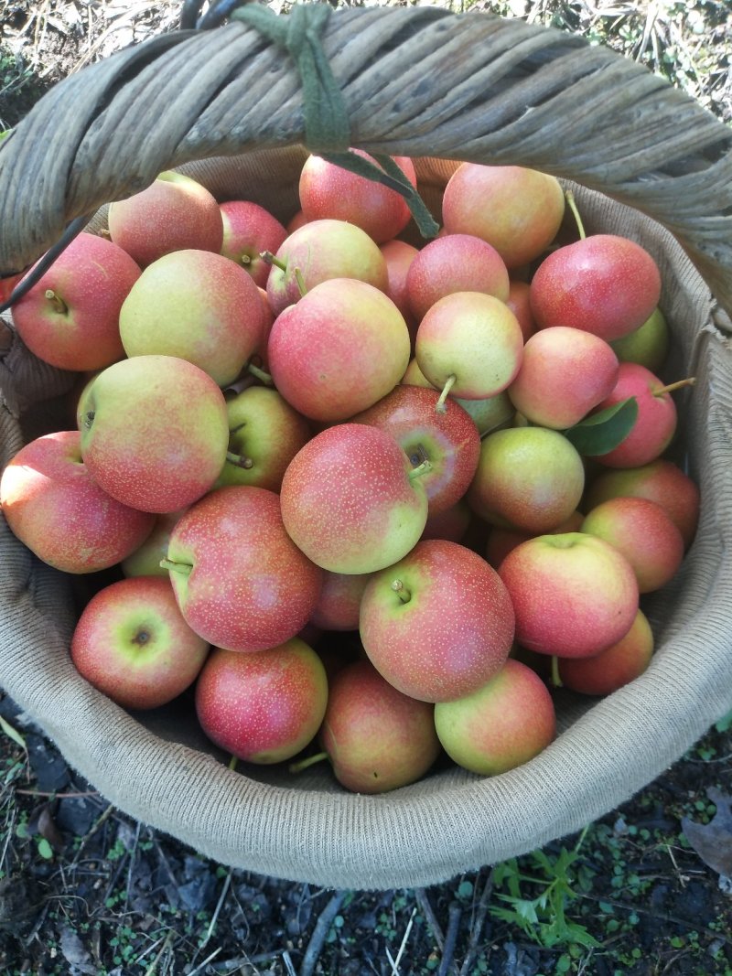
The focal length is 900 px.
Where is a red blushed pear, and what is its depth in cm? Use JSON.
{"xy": [242, 571], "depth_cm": 33.4}
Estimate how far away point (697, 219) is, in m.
0.302
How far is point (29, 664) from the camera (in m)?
0.340
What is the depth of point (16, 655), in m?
0.339
